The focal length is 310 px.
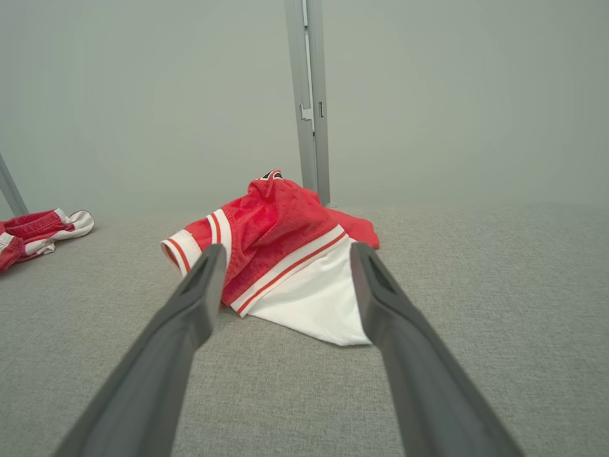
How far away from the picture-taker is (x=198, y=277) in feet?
0.296

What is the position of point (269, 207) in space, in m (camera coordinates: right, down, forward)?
(-0.035, -0.021, 0.313)

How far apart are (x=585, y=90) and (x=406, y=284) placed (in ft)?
2.263

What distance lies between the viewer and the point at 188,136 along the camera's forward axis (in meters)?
0.819

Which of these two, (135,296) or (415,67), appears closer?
(135,296)

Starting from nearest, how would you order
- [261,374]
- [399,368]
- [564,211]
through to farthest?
1. [399,368]
2. [261,374]
3. [564,211]

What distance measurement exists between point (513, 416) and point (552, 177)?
0.751 m

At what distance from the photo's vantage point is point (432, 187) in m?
0.815

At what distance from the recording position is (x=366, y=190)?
2.758 feet

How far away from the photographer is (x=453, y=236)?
409mm

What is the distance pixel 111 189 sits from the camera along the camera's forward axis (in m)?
0.922

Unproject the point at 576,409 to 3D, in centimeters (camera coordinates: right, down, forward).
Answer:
(17.9, 11.9, 21.1)

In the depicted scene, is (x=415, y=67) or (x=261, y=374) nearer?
(x=261, y=374)

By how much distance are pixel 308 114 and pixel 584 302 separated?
63.3 centimetres

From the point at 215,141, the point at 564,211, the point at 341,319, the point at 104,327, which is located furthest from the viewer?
the point at 215,141

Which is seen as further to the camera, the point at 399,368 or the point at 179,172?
the point at 179,172

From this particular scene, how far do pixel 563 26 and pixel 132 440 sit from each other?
90.5cm

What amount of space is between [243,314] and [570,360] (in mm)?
261

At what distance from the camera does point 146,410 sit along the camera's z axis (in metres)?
0.056

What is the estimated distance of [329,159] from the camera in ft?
2.675

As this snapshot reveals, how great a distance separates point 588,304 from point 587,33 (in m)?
0.643

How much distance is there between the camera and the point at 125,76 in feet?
2.507

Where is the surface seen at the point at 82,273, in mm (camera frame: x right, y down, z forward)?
(-297, 61, 392)
